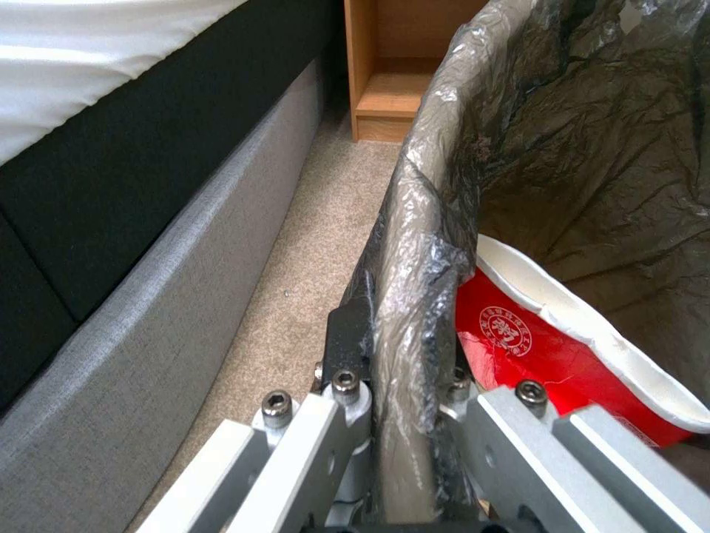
which farther pixel (44, 104) vs pixel (189, 299): pixel (189, 299)
pixel (244, 177) camera depth: 22 inches
depth to pixel (149, 55): 15 inches
pixel (237, 135) z distance from camera: 22 inches
measured depth of pixel (142, 152): 16 inches
